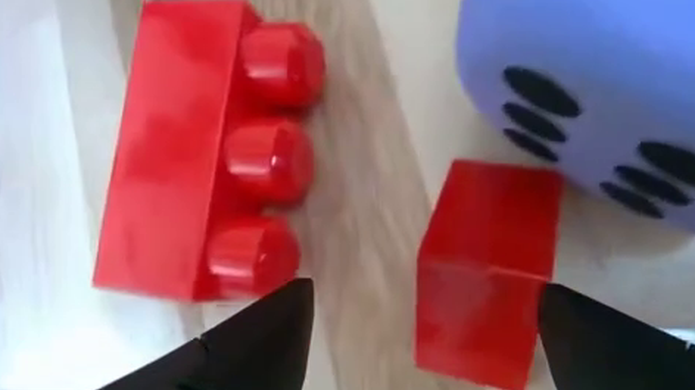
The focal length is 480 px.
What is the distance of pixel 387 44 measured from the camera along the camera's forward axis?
0.168m

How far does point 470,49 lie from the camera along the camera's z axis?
0.317 feet

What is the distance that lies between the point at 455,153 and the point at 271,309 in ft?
0.291

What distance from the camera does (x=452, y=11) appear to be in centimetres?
16.2

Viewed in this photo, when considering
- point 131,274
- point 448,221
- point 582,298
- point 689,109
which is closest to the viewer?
point 689,109

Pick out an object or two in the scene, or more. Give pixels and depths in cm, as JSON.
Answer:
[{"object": "small red wedge-shaped brick", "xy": [483, 275], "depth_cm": 11.0}, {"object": "purple dice", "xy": [661, 84], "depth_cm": 7.0}, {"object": "long red brick", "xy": [198, 172], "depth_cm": 14.9}]

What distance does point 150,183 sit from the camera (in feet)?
0.500

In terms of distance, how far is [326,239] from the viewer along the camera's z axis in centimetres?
16.3

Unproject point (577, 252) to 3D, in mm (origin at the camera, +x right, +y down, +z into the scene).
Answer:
(68, 17, 136)

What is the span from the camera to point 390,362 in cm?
14.9

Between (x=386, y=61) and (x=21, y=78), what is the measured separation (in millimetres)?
167

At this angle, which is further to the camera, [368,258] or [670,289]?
[368,258]

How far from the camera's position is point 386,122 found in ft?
0.537

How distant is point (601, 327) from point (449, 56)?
108mm

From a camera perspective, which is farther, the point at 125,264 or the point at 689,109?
the point at 125,264

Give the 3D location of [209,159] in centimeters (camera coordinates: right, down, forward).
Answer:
(-4.1, -1.0, 14.8)

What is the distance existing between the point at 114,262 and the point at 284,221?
5.3cm

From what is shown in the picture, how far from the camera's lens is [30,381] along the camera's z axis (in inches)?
7.62
